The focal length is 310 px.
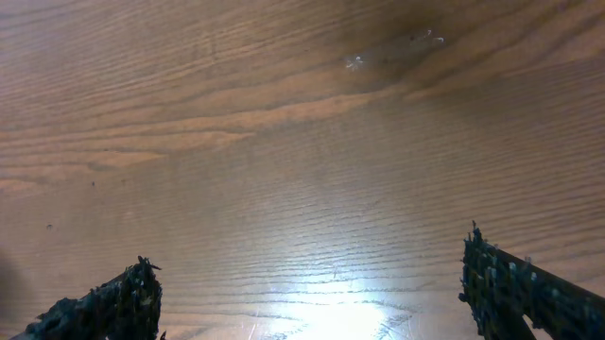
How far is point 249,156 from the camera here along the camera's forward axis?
0.298 metres

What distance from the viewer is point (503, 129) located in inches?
9.54

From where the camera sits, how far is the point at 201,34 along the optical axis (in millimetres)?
313

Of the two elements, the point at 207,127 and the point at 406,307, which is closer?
the point at 406,307

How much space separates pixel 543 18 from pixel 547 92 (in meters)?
0.058

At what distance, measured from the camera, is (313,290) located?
0.922ft

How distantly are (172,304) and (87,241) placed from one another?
128mm

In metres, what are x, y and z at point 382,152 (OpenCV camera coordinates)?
(0.072, -0.014, 0.266)

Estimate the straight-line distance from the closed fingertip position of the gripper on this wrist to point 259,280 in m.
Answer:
0.216

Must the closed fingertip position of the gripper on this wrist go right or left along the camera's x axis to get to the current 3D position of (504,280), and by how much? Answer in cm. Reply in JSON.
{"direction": "right", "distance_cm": 5.1}

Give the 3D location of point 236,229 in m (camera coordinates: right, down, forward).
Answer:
(-0.061, 0.060, 0.301)

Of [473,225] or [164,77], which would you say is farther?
[164,77]

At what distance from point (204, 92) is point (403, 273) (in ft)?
0.835

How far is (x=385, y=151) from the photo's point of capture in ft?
0.872

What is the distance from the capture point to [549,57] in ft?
0.770

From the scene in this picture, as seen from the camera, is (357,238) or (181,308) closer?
(357,238)

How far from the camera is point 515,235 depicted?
0.240 meters

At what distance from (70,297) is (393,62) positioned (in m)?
0.433

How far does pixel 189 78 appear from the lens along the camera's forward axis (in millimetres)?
316

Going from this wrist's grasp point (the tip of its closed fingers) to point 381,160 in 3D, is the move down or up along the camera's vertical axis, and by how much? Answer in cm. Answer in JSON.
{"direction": "up", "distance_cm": 4.2}

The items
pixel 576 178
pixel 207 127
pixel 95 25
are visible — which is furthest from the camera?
pixel 95 25

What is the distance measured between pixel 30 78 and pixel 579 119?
22.24 inches

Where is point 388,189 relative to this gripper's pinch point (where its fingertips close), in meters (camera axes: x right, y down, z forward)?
(0.077, -0.017, 0.170)

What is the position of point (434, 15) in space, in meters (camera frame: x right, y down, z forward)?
(0.114, -0.129, 0.256)

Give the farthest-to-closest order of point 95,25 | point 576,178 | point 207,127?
point 95,25 → point 207,127 → point 576,178

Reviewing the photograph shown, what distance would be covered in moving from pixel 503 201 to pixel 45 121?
49.1cm

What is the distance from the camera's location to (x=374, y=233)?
0.268 m
